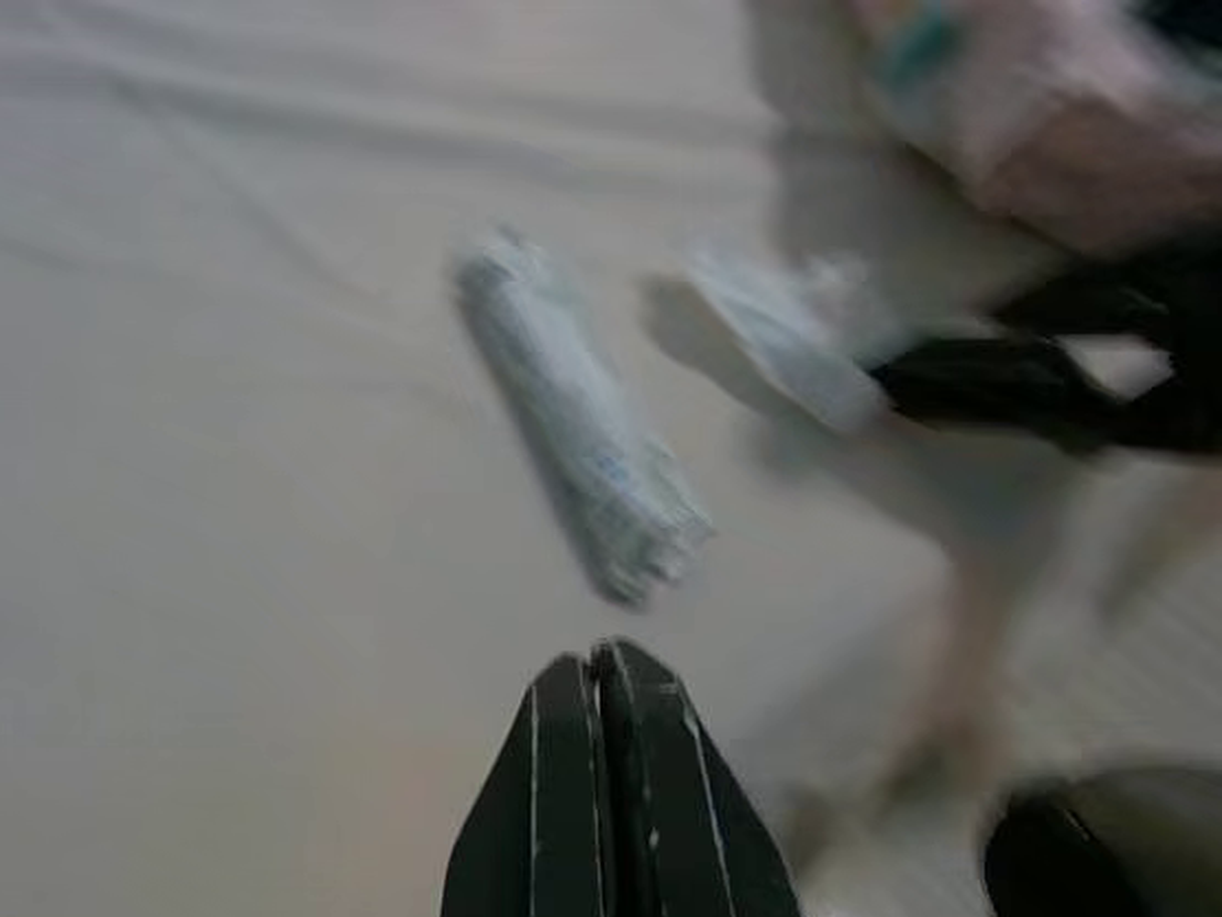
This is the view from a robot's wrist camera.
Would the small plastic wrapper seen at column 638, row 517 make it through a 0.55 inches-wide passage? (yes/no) no
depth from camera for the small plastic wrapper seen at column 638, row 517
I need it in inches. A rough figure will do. 10 inches
